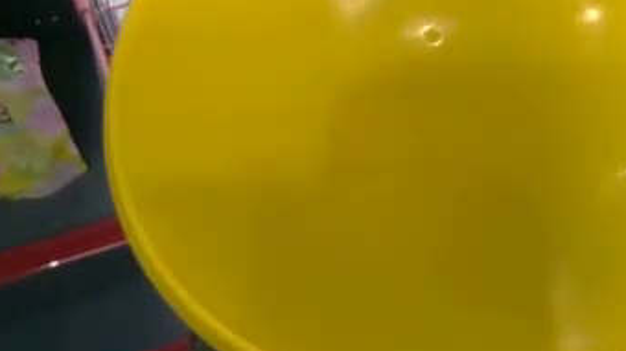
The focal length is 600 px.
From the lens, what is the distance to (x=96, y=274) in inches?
44.54

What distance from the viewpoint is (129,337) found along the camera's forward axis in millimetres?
1090

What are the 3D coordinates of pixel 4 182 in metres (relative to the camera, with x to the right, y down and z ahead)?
(-0.354, 0.010, 0.732)

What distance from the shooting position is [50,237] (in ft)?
2.445

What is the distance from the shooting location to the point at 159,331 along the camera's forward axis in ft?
3.596

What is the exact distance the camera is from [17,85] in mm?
638

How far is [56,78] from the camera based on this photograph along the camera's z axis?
0.830m

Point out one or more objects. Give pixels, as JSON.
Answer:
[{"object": "dark red chip can", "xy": [439, 140]}]

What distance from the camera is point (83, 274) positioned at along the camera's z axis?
112.9 centimetres

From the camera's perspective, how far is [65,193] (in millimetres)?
766
